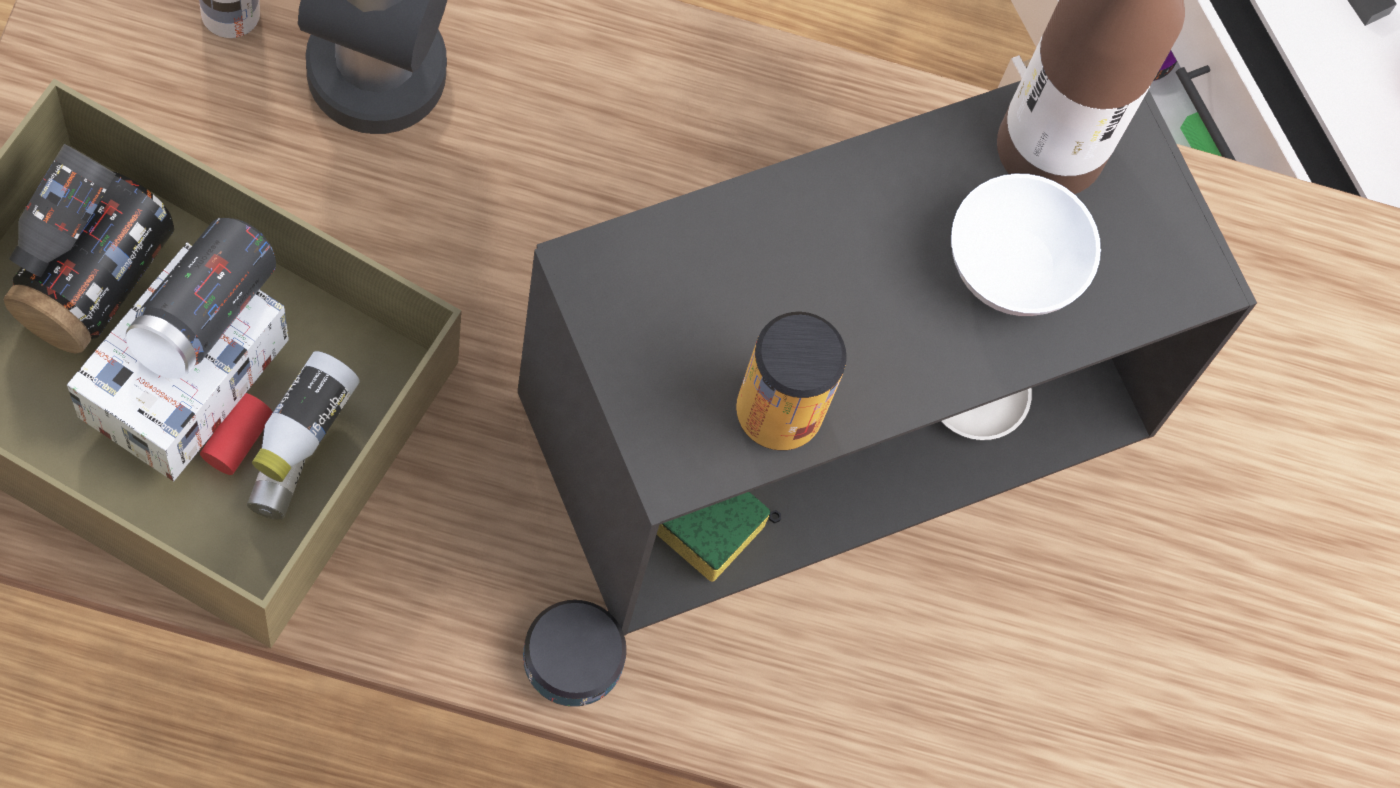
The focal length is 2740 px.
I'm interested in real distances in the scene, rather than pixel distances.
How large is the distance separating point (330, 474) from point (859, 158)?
21.30 inches

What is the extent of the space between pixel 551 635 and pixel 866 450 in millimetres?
330

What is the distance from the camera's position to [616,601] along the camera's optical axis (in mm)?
2267

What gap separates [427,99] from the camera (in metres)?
2.433

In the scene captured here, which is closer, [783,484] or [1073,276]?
[1073,276]

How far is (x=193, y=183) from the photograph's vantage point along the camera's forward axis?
2.332 m

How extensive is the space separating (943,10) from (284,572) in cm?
168.3

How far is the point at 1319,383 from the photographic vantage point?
2.463 meters

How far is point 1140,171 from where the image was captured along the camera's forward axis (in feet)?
7.111

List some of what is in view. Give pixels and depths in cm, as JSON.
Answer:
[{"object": "bowl", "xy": [1025, 245], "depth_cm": 213.0}, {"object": "cylinder", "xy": [236, 434], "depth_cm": 230.2}]

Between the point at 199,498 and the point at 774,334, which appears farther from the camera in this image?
the point at 199,498

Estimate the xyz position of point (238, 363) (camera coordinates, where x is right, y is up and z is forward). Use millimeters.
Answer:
(-381, 25, 2258)

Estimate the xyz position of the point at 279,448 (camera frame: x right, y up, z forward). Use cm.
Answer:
(-34.7, -4.5, 226.1)

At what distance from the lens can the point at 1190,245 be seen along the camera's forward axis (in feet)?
7.052

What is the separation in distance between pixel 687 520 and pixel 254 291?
1.338 feet

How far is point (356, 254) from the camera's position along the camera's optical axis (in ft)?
7.478

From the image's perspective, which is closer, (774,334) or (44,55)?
(774,334)

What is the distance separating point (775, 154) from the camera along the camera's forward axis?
2486mm
